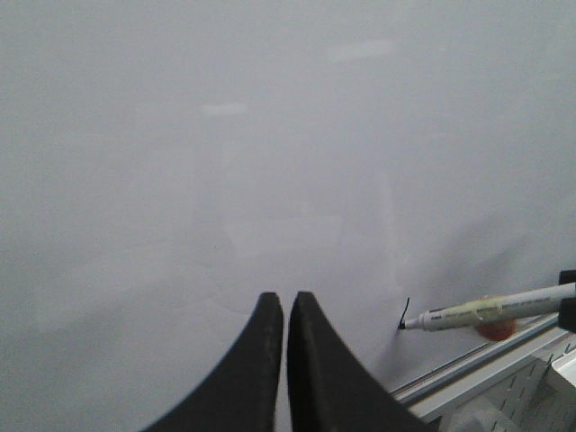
Give the range difference of the pen at <486, 311> relative to the point at <420, 166>. [inches] Answer: 2.3 in
From where this photo was taken, how far away is the point at <272, 25>, in inches? Answer: 7.3 in
Need depth of the point at <224, 15> from the camera. [inches] Answer: 6.8 in
In this image, is the point at <454, 161> over 15 in away from the camera? Answer yes or no. Answer: no
depth of the point at <316, 192>
[inches] Answer: 9.2 in
